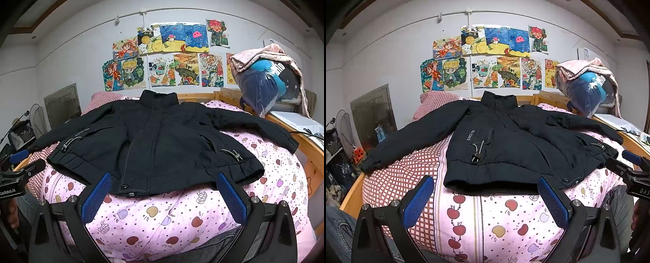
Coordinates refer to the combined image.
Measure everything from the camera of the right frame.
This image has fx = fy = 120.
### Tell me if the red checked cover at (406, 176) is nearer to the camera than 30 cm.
Yes

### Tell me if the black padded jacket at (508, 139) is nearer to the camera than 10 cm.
No

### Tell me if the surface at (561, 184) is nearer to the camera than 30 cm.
Yes

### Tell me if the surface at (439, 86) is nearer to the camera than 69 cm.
No

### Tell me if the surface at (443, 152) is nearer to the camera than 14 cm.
No

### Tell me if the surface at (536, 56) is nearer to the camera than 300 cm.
Yes

